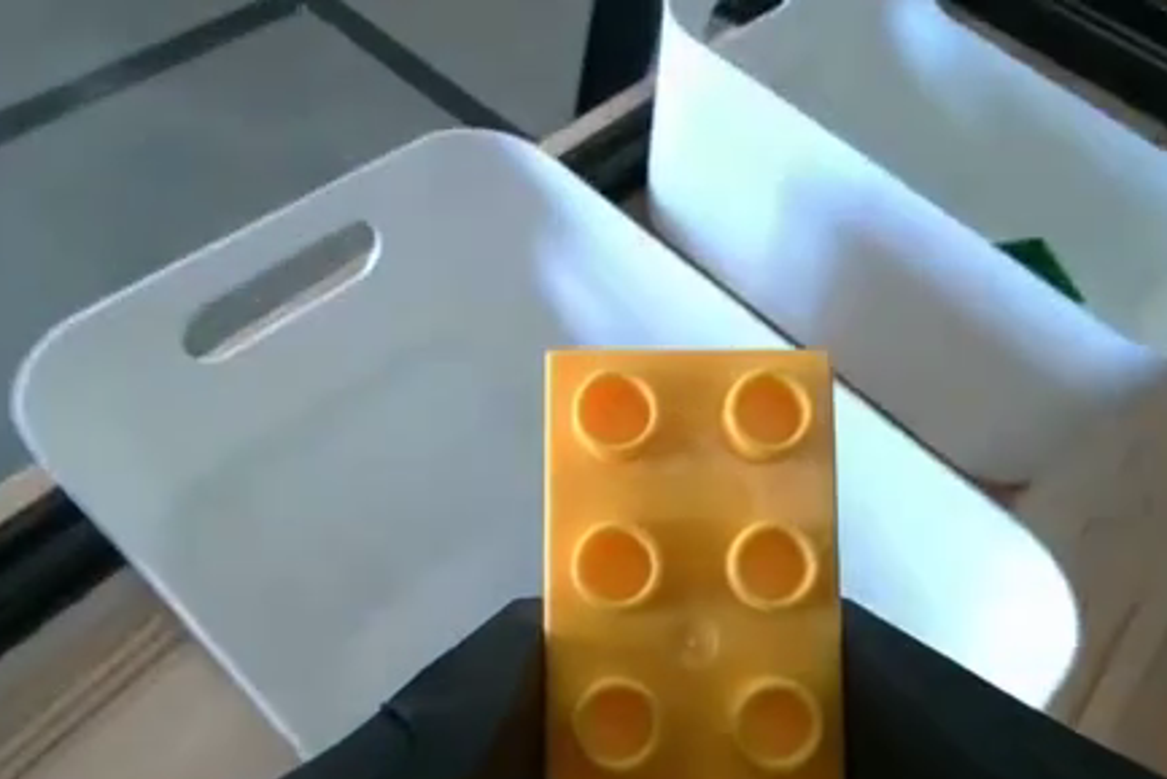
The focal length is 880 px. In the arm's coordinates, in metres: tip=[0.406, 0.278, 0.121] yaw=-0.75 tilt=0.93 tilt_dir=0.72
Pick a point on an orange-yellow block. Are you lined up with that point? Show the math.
Orange-yellow block: pixel (688, 648)
Where the gripper would land, going straight down: (687, 646)
Error right in the image ≈ -0.002 m
Error up in the image ≈ -0.006 m
Image right, in the arm's axes = (cos(yaw), sin(yaw)) = (cos(-0.75), sin(-0.75)) = (0.732, -0.682)
Image up, in the arm's axes = (-sin(yaw), cos(yaw)) = (0.682, 0.732)
Move = error right * image right + error up * image up = -0.002 * (0.732, -0.682) + (-0.006) * (0.682, 0.732) = (-0.006, -0.003) m
Target = tip + move = (0.406, 0.278) + (-0.006, -0.003) = (0.400, 0.275) m
Distance to move = sqrt((-0.006)^2 + (-0.003)^2) = 0.007 m
Lined up (within 0.02 m)? 0.007 < 0.02, so yes
